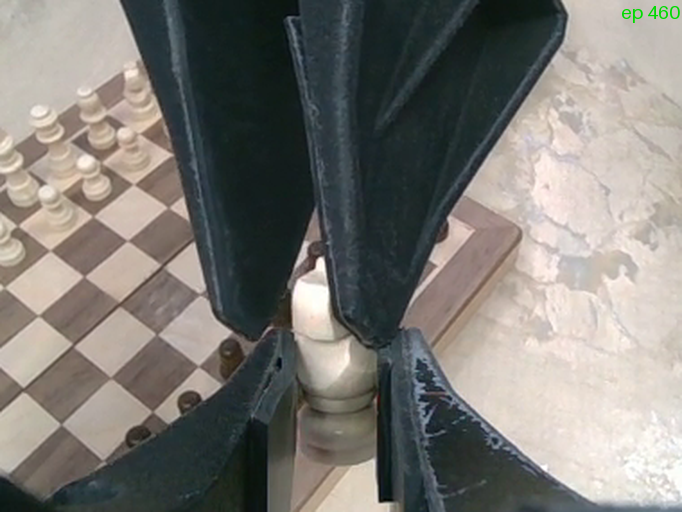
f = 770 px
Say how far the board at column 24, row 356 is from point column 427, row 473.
Approximately 36.2 centimeters.
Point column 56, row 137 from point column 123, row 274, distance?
Roughly 9.5 centimeters in a straight line.
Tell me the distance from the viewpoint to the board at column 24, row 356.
Looks like 40.1 centimeters.
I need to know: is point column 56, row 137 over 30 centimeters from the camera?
yes
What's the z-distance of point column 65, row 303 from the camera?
Close to 42.0 centimeters.
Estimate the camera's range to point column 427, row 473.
It's about 8.1 centimeters away.
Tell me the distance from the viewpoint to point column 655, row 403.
That's 39.6 centimeters.
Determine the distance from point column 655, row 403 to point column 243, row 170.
Approximately 32.1 centimeters.
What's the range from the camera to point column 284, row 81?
Looks like 15.7 centimeters.
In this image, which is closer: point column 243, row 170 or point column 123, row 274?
Point column 243, row 170 is nearer.
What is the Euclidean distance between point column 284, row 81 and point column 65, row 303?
That's roughly 30.1 centimeters.
